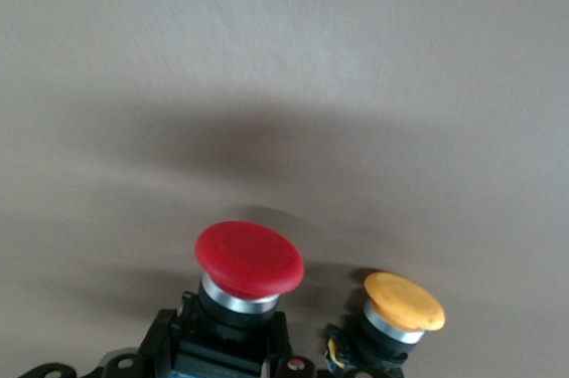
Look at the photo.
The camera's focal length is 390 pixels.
Input: Cutting the photo along a vertical line between the red-capped button near (252,262) and the orange-capped button near (406,307), which half, left or right, would the orange-capped button near (406,307) end up in?
Output: right
Input: Taking horizontal pixel position as a number rising toward the right, does the red-capped button near (252,262) score higher than the orange-capped button near (406,307)?
Output: no
